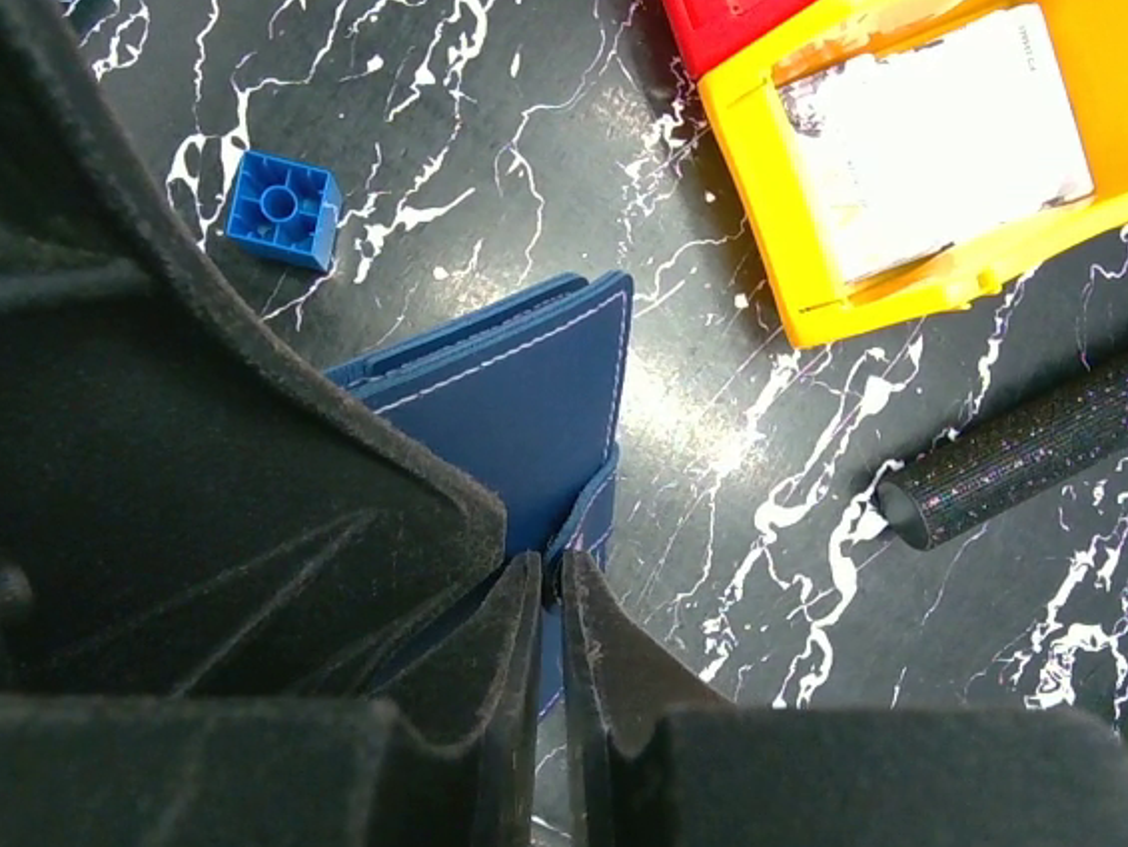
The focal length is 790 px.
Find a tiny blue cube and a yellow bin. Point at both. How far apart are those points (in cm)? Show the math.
Tiny blue cube: pixel (286, 202), depth ≈ 29.4 cm
Yellow bin: pixel (1125, 36), depth ≈ 32.1 cm
Offset across the image ≈ 34.6 cm
Depth offset = 32.1 - 29.4 = 2.7 cm
Distance = √(offset across the image² + depth offset²) = √(34.6² + 2.7²) = 34.7 cm
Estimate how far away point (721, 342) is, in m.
0.360
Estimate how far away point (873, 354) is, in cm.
37.1
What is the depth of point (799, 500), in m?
0.372
